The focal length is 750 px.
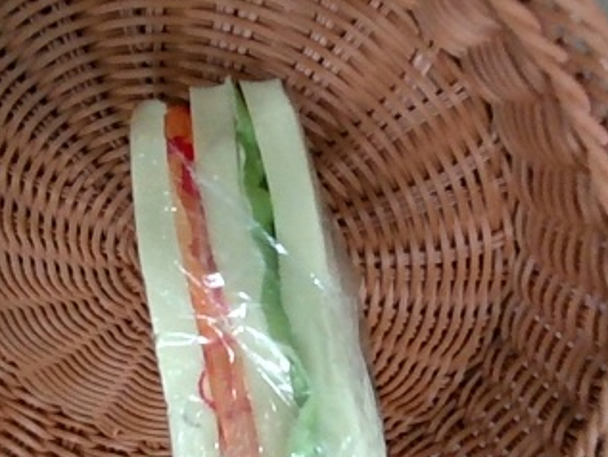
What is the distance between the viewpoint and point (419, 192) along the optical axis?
23.5 cm

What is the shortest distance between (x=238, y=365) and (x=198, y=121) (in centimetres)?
6.8

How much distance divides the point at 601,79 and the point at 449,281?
0.321 ft

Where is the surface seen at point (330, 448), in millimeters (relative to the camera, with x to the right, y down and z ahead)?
(7, 55, 185)

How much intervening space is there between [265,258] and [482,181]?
7.9 cm

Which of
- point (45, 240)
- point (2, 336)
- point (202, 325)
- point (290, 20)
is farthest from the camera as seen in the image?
point (2, 336)

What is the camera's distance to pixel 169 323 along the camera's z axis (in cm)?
19.6

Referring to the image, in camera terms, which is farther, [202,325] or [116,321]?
[116,321]

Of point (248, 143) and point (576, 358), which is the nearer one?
point (248, 143)

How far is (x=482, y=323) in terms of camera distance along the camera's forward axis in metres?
0.261

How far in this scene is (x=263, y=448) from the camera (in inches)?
7.28

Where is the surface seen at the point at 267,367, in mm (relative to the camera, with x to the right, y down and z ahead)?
(-9, 36, 190)

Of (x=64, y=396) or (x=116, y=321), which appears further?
(x=64, y=396)

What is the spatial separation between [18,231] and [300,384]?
0.134 m

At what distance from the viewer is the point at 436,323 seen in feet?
0.857

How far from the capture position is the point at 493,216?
0.792ft

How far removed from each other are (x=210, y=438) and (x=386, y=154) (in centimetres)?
10.0

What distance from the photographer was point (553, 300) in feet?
0.768

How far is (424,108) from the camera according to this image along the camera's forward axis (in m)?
0.223

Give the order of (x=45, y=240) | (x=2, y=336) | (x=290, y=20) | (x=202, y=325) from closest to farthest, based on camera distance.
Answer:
(x=202, y=325) → (x=290, y=20) → (x=45, y=240) → (x=2, y=336)

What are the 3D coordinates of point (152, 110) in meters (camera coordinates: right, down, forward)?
(-0.043, -0.034, 0.213)

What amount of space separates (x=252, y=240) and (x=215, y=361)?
33 millimetres

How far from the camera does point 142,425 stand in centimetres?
30.9
